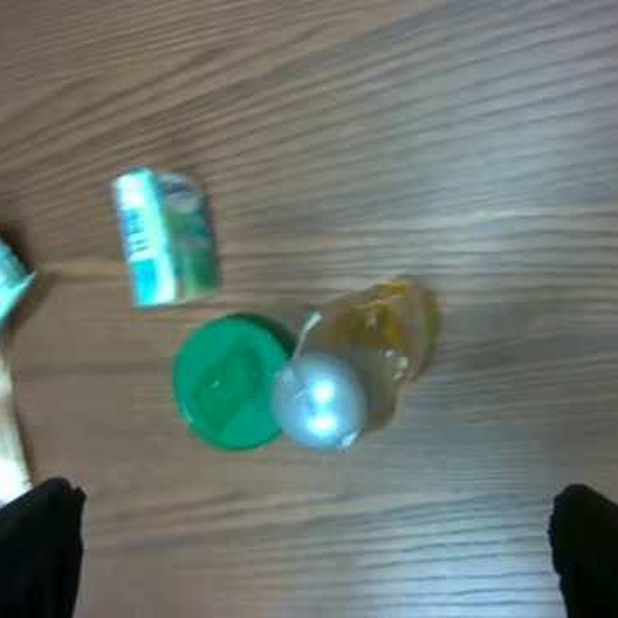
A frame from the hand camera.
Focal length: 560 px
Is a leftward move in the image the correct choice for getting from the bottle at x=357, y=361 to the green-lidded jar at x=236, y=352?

yes

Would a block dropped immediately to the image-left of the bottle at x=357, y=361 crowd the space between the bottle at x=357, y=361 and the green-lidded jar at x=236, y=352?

yes

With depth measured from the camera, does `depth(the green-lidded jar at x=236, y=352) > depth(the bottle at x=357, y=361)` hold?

yes

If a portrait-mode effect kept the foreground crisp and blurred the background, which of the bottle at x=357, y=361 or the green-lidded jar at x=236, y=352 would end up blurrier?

the green-lidded jar

